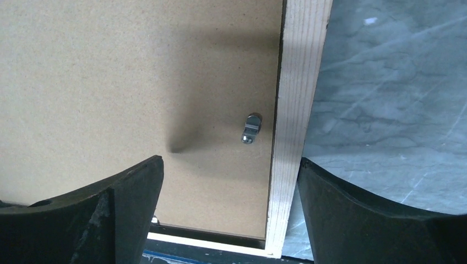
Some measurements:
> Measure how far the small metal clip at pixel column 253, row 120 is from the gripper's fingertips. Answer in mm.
~32 mm.
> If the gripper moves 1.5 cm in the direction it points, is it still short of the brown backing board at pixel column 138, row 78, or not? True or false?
True.
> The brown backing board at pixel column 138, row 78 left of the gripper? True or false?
True.
